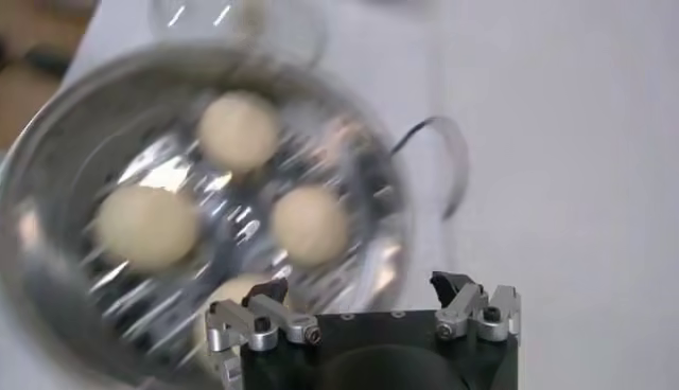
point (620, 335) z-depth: 48.6 cm
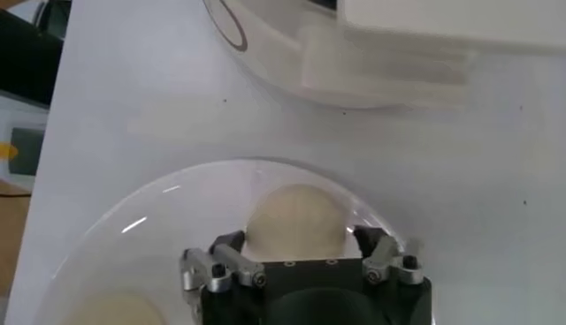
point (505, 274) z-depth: 25.7 cm
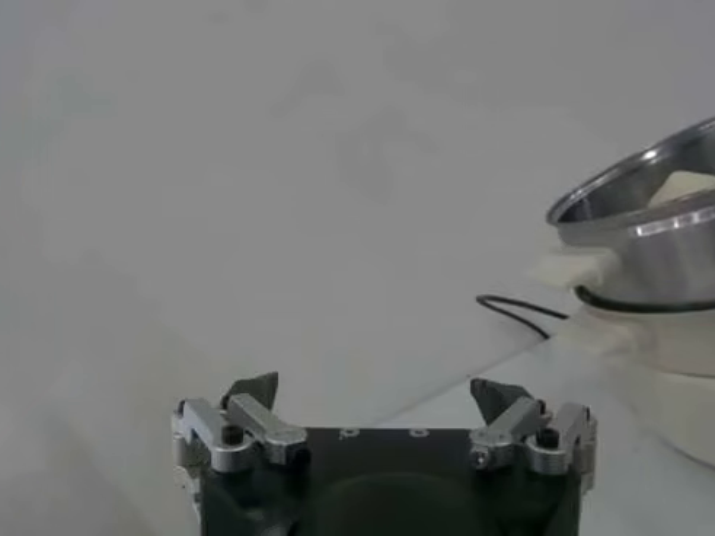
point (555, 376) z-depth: 60.8 cm
